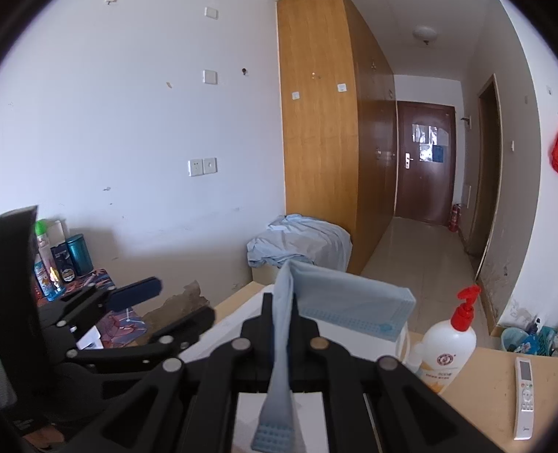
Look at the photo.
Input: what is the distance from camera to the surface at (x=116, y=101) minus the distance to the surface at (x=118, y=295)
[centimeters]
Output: 51.9 cm
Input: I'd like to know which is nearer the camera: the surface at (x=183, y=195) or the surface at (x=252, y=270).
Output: the surface at (x=183, y=195)
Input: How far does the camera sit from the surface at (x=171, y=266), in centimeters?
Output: 105.7 cm
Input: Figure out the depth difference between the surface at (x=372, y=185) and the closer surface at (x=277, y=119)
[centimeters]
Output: 25.6 cm
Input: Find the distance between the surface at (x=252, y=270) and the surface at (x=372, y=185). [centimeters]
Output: 123.8 cm
